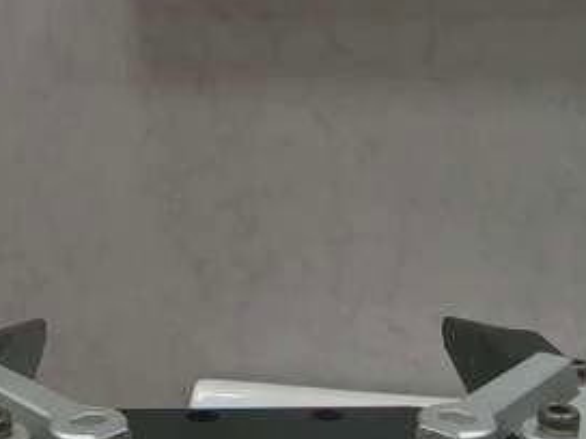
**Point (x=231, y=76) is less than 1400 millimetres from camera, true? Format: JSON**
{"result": true}

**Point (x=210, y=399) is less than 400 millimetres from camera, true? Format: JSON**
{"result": false}

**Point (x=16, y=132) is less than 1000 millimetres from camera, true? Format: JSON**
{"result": true}

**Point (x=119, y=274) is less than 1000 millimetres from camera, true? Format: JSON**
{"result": true}

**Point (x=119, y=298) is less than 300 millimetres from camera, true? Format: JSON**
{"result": false}

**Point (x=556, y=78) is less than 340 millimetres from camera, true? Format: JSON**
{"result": false}

